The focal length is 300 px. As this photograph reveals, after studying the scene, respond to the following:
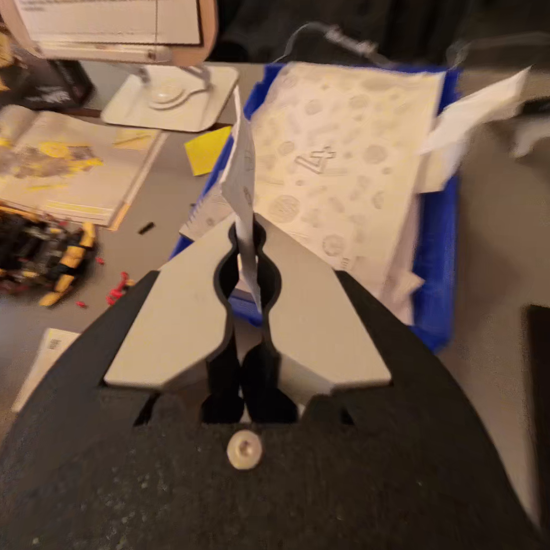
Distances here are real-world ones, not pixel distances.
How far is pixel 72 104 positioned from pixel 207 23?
380mm

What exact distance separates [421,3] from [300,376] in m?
2.349

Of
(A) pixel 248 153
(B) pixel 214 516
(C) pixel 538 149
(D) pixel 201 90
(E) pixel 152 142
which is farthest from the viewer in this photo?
(D) pixel 201 90

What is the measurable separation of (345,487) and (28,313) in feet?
1.460

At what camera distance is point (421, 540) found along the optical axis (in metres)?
0.046

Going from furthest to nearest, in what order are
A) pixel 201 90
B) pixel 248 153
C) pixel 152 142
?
pixel 201 90
pixel 152 142
pixel 248 153

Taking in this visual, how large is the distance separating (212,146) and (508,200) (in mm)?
382

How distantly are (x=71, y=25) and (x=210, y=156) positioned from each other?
23.6cm

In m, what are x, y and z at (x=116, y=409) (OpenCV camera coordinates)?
(-0.032, 0.026, 0.060)

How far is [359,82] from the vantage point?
0.294m

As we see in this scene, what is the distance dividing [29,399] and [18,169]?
549mm

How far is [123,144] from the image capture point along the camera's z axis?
1.482 feet

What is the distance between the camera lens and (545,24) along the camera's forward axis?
143.4 centimetres

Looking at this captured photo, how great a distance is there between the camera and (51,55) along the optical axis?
1.159ft

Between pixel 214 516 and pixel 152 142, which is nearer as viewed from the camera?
pixel 214 516

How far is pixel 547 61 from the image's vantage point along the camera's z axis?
134.5 cm

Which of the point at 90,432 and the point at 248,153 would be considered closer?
the point at 90,432

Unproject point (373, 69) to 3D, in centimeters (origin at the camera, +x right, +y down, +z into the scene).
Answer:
(10.3, -22.1, 30.6)

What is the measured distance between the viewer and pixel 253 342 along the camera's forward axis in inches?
12.44

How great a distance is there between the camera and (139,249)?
37.4 centimetres

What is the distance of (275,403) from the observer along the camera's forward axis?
0.290 meters

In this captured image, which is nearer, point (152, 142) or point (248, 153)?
point (248, 153)

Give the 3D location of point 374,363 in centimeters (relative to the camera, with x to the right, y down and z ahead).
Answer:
(2.2, 1.9, 7.2)
